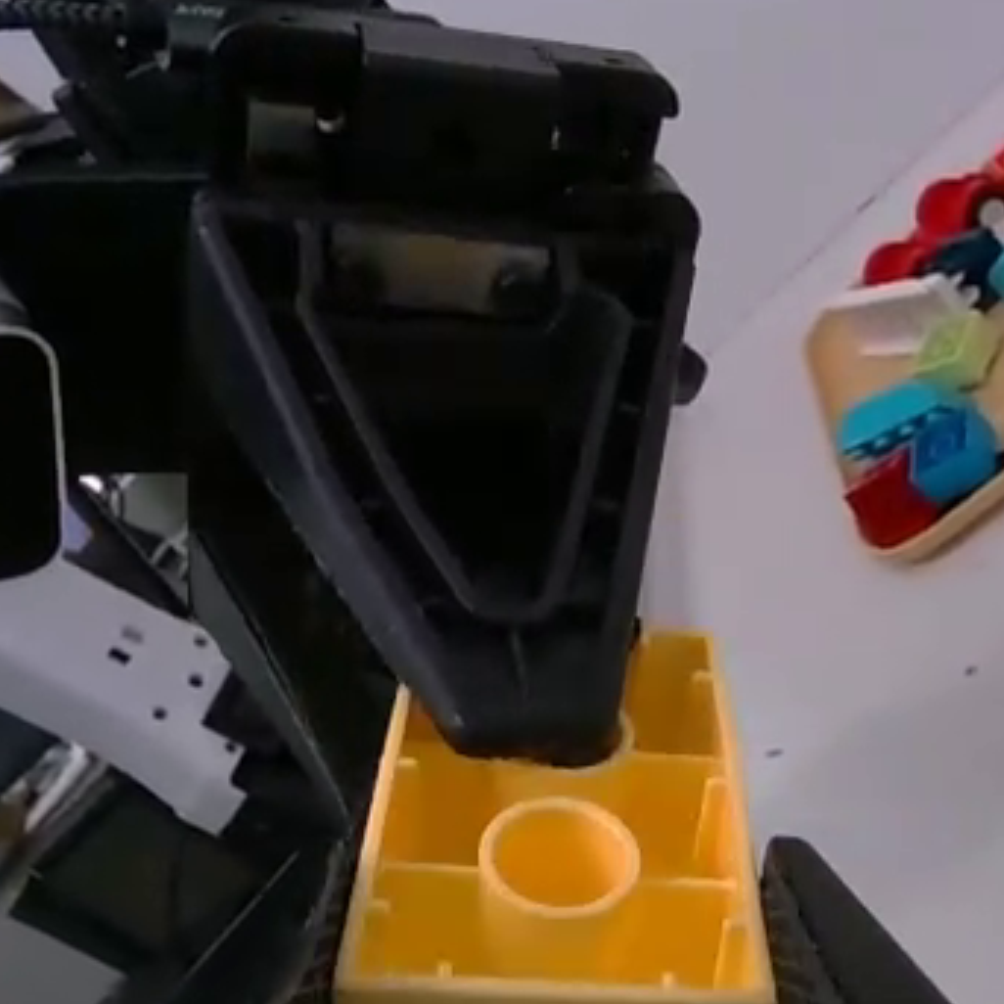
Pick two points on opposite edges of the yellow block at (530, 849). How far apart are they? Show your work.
Actual size ≈ 3.1 cm
Endpoints: (362, 849), (753, 849)
Apparent size = 753 - 362 = 391 px
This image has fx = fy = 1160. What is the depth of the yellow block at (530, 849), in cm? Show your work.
Distance from the camera = focal length * actual size / apparent size = 1160 * 3.1 / 391 = 9.2 cm
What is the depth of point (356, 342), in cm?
14.1
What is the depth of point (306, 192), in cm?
15.1
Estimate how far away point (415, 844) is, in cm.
9.7
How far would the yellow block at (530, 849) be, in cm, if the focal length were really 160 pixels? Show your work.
Distance from the camera = focal length * actual size / apparent size = 160 * 3.1 / 391 = 1.3 cm
